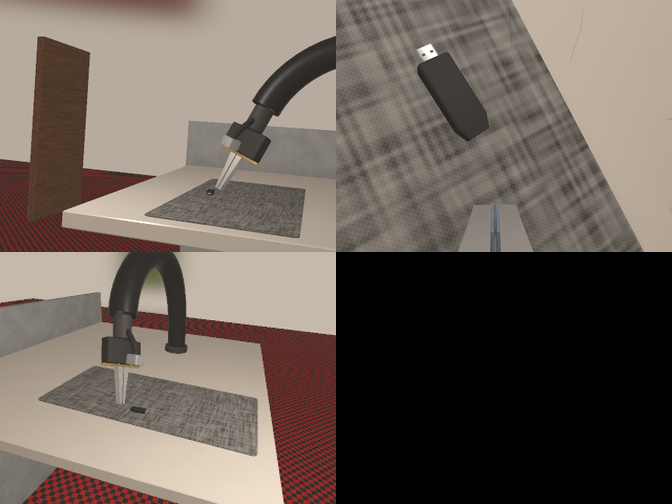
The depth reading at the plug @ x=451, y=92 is 9 centimetres.
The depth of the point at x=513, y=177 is 10 centimetres.
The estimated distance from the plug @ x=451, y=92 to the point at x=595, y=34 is 9 centimetres.
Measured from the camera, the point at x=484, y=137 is 10 centimetres away.
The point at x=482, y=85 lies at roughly 11 centimetres from the camera.
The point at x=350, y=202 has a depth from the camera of 8 centimetres.
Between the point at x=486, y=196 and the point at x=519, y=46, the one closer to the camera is the point at x=486, y=196.
